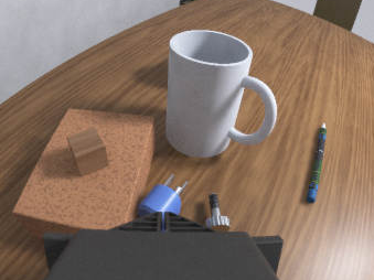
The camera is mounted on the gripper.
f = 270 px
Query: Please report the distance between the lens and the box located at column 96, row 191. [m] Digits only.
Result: 0.17
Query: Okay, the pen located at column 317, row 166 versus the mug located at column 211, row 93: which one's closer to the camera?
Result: mug
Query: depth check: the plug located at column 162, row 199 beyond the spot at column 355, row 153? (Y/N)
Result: N
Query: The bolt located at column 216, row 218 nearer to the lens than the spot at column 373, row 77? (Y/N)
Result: Y
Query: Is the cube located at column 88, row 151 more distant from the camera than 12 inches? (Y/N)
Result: N
